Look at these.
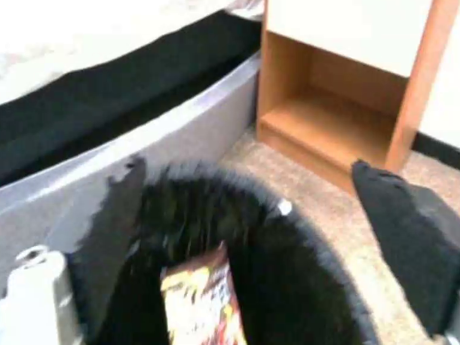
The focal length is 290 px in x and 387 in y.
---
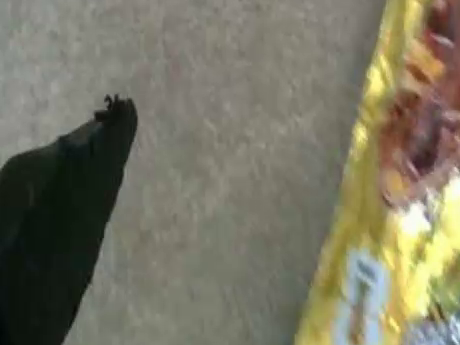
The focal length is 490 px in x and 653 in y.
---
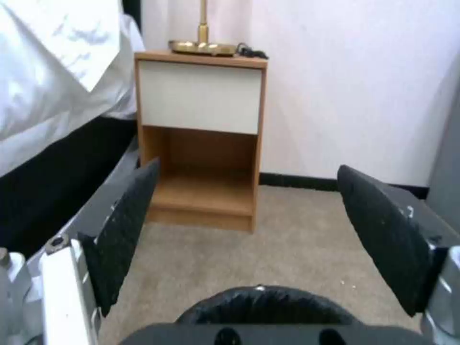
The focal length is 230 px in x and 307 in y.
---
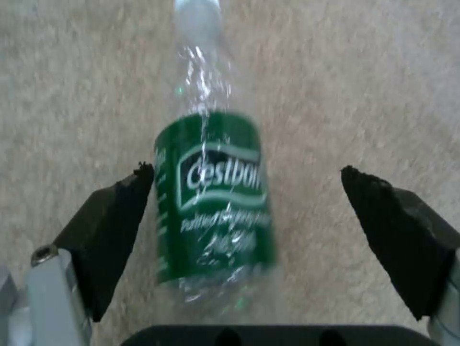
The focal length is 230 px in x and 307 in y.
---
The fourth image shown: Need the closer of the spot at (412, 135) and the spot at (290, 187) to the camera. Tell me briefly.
The spot at (290, 187), I think.

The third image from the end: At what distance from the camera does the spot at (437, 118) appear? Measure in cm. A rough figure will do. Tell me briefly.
Around 19 cm.

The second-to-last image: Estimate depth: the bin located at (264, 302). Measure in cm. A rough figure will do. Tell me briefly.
Close to 27 cm.

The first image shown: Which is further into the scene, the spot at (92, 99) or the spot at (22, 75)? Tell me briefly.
I think the spot at (92, 99).

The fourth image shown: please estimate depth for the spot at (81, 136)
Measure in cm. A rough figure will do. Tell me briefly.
Estimated at 15 cm.

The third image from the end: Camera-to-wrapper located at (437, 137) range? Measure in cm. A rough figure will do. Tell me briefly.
The depth is 18 cm.

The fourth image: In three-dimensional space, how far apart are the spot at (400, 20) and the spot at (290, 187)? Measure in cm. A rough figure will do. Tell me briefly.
~23 cm

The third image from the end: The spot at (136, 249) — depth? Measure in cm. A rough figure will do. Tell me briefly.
About 20 cm.

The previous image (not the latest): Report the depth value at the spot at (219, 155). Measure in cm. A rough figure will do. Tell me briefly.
Around 108 cm.

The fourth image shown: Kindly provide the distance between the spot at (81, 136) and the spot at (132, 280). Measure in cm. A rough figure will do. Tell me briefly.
Best guess: 8 cm.

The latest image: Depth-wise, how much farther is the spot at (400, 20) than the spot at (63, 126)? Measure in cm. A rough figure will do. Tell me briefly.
Depth difference is 12 cm.

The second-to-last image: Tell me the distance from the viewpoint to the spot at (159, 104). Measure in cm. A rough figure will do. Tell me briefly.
Estimated at 71 cm.

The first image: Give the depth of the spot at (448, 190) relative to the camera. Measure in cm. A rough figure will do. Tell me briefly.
Roughly 82 cm from the viewpoint.

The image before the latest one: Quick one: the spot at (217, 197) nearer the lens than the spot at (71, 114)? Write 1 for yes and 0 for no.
0

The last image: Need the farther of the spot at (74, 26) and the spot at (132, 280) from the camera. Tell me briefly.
The spot at (74, 26) is farther.

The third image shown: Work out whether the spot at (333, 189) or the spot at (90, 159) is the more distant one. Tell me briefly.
The spot at (333, 189) is the farther one.

